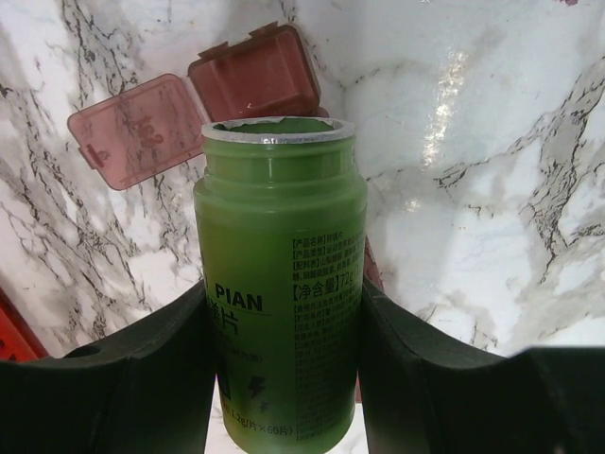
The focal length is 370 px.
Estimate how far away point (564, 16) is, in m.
0.118
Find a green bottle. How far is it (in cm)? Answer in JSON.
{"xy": [282, 191], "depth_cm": 8.5}
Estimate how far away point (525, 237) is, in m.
0.169
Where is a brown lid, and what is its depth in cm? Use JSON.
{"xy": [139, 132], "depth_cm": 12.1}
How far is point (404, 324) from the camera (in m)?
0.089
